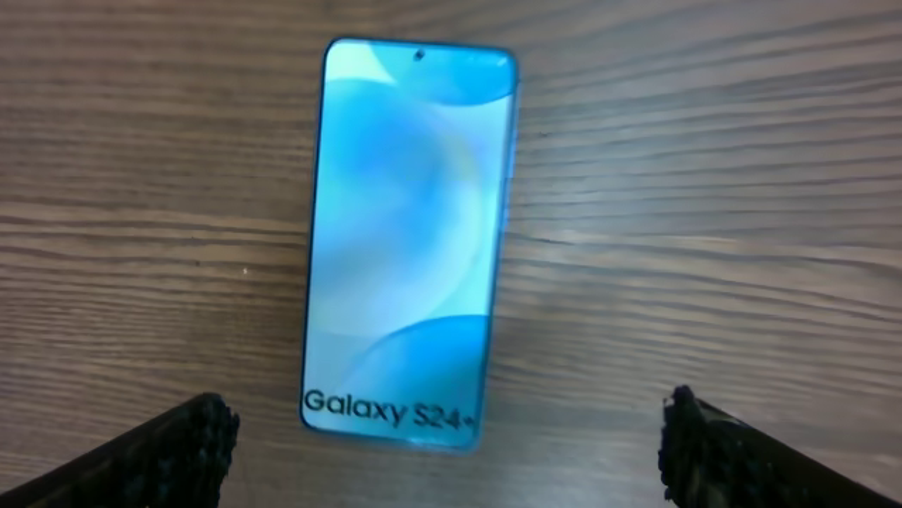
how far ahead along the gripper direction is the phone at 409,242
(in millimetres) Approximately 92 mm.
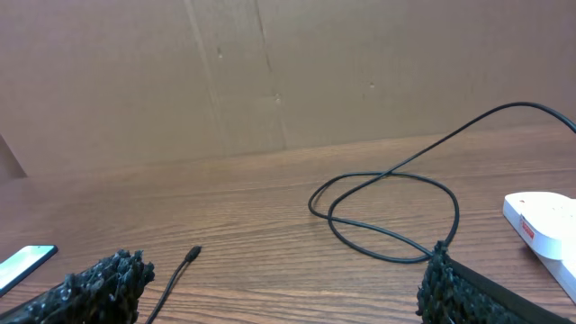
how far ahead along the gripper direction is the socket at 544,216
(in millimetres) Approximately 153 mm.
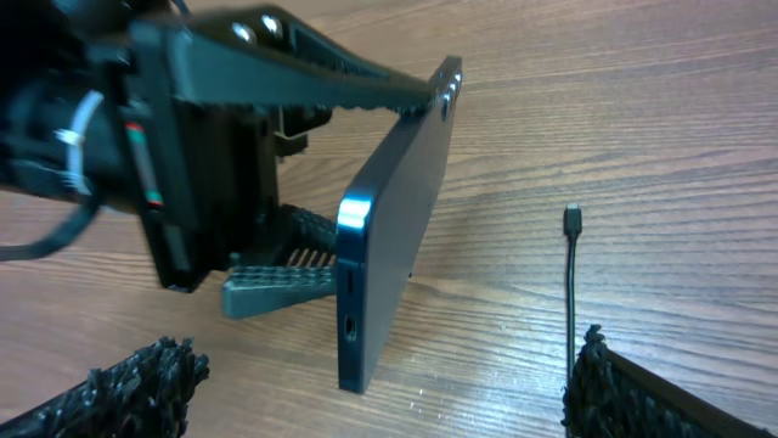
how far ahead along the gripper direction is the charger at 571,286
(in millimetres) Approximately 162 mm.
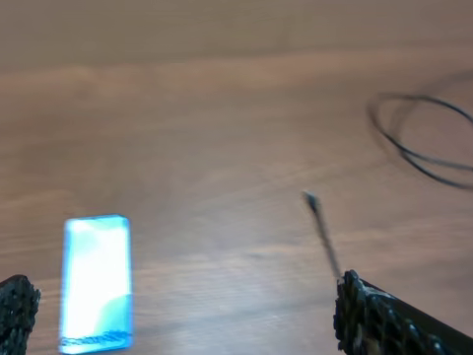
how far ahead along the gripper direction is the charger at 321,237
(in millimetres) Approximately 282 mm.
